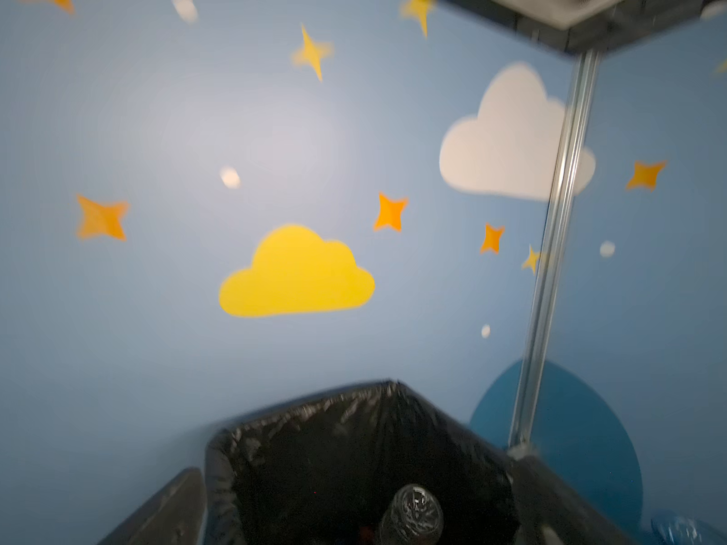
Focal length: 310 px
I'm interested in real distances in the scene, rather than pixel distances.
Query: What is the direct line distance between the point at (x=207, y=352) and the point at (x=271, y=158)? Round it. Tell me briefly.
Result: Roughly 10 in.
Query: Range to the point at (x=48, y=151)? Round it. Tell me briefly.
Result: Roughly 12 in from the viewpoint.
Query: Work out whether the point at (x=15, y=70) or the point at (x=465, y=318) is the more distant one. Tell me briefly.
Result: I'd go with the point at (x=465, y=318).
Query: The point at (x=271, y=158) — depth? Round it. Tell me briefly.
Result: Looks like 16 in.
Query: What distance separates the point at (x=439, y=517) from the camera? Round it. Tell me briefly.
Result: Roughly 15 in.
Query: Checking: how far is the point at (x=439, y=517) from the point at (x=465, y=318)? Round it. Tell me briefly.
Result: Just about 14 in.
